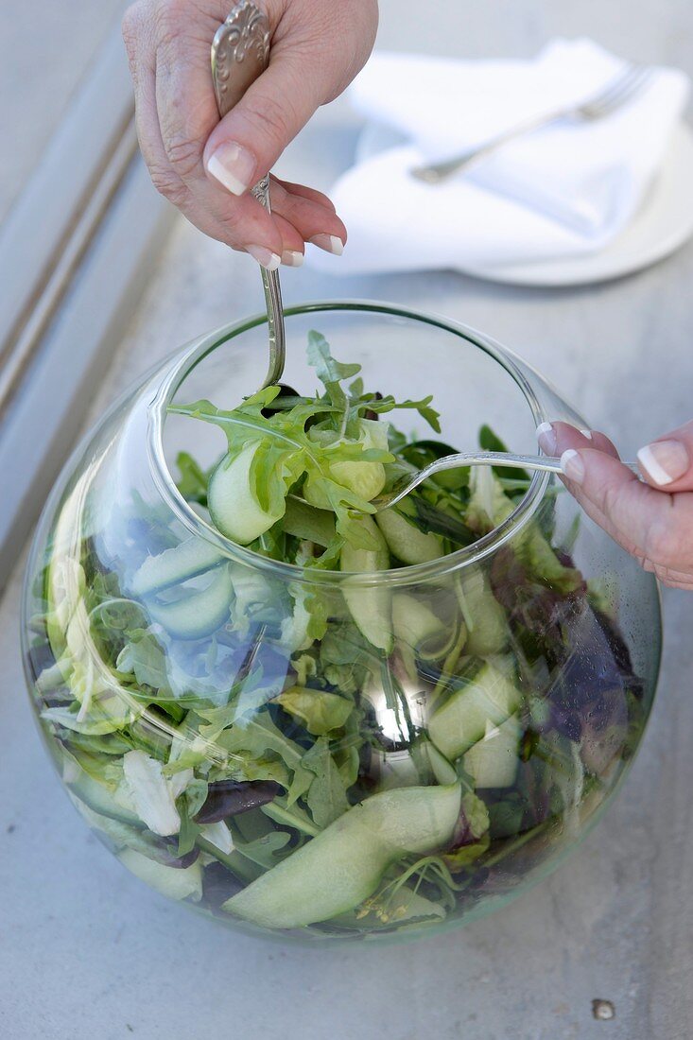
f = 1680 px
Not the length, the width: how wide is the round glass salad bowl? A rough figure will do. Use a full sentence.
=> Measured across, the round glass salad bowl comes to 25 cm.
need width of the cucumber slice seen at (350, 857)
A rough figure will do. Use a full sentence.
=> The cucumber slice seen at (350, 857) has a width of 3 cm.
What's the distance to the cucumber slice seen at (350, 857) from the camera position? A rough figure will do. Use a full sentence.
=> The cucumber slice seen at (350, 857) lies at roughly 64 cm from the camera.
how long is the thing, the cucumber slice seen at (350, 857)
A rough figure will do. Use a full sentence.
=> A ruler laid along the cucumber slice seen at (350, 857) would read about 9 cm.
